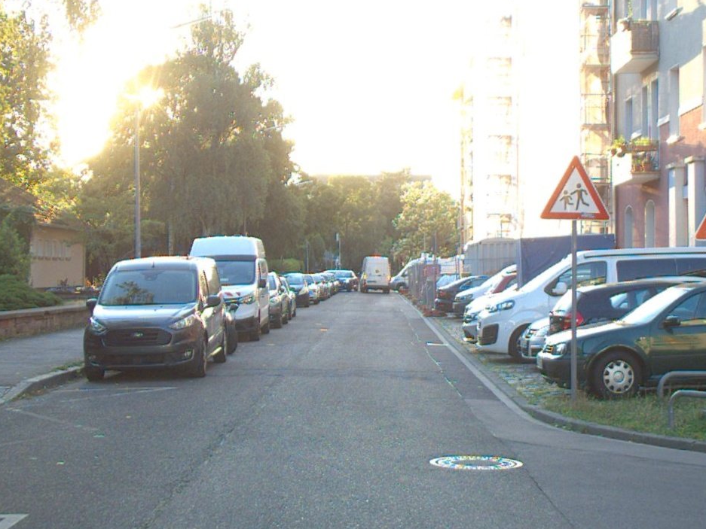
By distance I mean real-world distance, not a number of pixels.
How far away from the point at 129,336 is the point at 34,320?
31.3 feet

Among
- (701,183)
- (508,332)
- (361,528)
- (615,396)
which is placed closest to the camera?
(361,528)

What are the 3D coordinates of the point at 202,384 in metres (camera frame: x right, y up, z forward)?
(-2.15, -1.64, 17.49)

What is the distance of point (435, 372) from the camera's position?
20238mm

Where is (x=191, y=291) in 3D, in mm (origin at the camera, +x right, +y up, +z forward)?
(-2663, -423, 20183)

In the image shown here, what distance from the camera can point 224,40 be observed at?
2460 inches

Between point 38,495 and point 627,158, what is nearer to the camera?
point 38,495

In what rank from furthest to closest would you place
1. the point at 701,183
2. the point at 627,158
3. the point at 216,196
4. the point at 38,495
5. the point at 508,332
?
1. the point at 216,196
2. the point at 627,158
3. the point at 701,183
4. the point at 508,332
5. the point at 38,495

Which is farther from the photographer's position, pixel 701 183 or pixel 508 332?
pixel 701 183

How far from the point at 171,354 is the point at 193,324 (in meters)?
0.66

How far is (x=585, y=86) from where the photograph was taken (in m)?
42.9

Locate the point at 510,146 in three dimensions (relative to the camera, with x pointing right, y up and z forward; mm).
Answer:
(8441, 6047, 64841)

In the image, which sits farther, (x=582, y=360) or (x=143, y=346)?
(x=143, y=346)

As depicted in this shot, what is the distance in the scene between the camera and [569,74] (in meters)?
45.3

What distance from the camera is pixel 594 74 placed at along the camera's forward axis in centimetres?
4291

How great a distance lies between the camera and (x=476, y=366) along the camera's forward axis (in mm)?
22240

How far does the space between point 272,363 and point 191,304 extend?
2.17 m

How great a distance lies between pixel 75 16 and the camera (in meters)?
18.3

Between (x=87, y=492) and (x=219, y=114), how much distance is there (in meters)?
51.8

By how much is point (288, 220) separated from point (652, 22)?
43560 millimetres

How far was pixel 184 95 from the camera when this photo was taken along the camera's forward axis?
194 feet

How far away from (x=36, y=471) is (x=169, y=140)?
173 feet

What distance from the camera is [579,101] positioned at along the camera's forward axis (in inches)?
1684
